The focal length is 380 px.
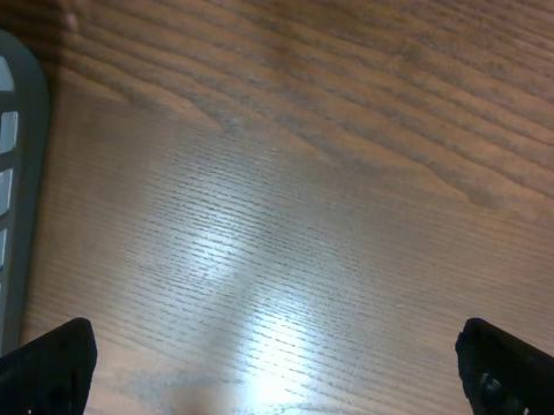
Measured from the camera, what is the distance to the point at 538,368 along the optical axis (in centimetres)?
6.8

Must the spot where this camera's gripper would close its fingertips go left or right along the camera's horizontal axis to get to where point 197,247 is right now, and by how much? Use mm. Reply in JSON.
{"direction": "left", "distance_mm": 53}

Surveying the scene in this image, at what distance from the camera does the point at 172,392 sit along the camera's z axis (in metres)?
0.299

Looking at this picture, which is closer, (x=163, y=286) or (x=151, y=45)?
(x=151, y=45)

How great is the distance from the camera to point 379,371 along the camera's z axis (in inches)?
11.07

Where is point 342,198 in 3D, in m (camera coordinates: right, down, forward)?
(0.042, -0.006, 0.244)

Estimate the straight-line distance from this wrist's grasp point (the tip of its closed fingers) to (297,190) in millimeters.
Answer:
156

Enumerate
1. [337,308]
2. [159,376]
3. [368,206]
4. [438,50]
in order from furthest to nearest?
1. [159,376]
2. [337,308]
3. [368,206]
4. [438,50]

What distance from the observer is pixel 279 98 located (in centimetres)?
22.8

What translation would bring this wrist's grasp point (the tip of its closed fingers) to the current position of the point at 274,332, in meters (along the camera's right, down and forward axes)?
(-0.001, 0.058, 0.181)

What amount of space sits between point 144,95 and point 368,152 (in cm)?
14.4

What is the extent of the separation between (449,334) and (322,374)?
9.8 cm

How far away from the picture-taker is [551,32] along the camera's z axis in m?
0.209

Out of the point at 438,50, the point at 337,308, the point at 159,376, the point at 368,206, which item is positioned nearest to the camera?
the point at 438,50

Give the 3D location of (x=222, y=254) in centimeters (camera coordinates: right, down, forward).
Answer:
(-3.8, 3.2, 26.0)

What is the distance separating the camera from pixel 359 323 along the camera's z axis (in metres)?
0.270

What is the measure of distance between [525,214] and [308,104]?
156mm

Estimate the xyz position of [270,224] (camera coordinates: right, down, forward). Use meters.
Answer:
(-0.004, 0.011, 0.252)

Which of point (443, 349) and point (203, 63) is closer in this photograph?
point (203, 63)

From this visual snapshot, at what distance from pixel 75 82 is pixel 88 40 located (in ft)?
0.087

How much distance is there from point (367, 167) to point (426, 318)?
0.119 metres

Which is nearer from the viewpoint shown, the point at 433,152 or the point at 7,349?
the point at 433,152

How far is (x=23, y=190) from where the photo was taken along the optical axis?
0.225 metres

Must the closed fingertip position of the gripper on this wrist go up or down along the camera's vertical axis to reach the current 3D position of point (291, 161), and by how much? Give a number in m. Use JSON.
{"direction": "up", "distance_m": 0.063}

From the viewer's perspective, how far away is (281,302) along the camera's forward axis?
10.59 inches

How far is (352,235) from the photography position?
0.251 metres

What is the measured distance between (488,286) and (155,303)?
236 mm
